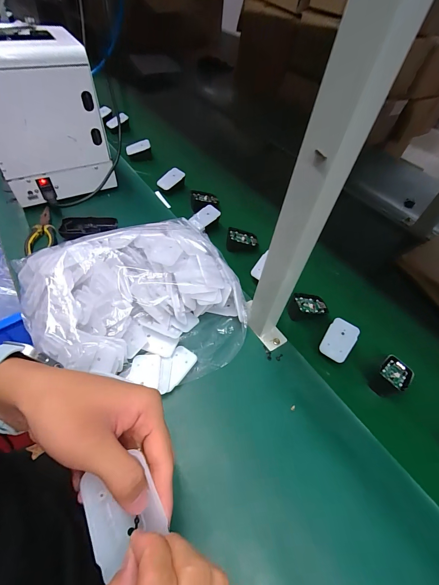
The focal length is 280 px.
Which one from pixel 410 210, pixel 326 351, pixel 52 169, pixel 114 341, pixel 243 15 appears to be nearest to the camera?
pixel 114 341

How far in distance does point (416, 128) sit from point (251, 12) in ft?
3.475

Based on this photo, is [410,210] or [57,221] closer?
[57,221]

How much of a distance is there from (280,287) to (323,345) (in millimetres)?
148

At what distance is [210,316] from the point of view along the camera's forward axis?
0.483m

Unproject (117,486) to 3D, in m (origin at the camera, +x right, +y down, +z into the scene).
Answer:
(-0.060, 0.115, 0.164)

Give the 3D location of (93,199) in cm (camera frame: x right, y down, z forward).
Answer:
(-30.2, -22.2, 66.2)

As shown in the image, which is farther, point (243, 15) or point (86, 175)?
point (243, 15)

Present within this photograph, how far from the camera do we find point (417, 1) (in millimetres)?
165

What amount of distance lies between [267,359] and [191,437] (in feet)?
0.534

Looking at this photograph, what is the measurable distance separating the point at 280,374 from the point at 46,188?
0.623 metres

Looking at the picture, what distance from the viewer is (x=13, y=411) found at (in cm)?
20.1

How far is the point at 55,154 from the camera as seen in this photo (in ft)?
1.906

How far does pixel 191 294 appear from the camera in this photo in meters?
0.441

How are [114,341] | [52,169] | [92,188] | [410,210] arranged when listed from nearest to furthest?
[114,341] < [52,169] < [92,188] < [410,210]

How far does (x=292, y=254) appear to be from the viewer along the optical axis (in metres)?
0.323

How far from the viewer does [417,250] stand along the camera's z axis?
2.079 ft

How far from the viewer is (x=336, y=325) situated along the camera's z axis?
0.463m

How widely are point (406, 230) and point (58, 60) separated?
0.808 meters

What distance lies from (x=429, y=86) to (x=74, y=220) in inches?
71.76

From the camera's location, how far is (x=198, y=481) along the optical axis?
1.147 feet

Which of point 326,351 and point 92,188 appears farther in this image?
point 92,188

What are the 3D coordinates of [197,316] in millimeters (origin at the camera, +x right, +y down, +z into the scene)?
(-39, 41, 477)
